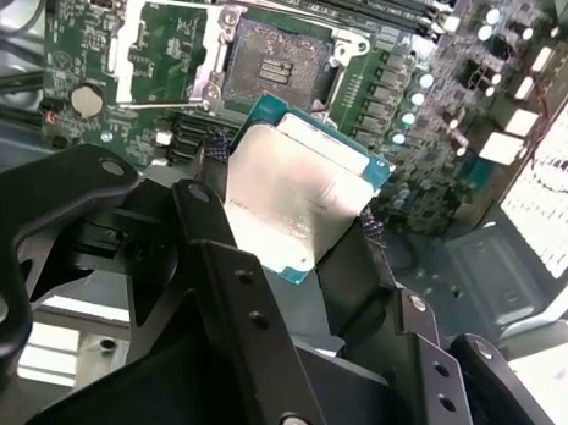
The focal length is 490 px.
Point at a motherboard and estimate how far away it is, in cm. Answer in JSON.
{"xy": [391, 40], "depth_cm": 29.3}
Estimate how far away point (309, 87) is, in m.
0.308
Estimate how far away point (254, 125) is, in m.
0.133
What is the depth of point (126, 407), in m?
0.062
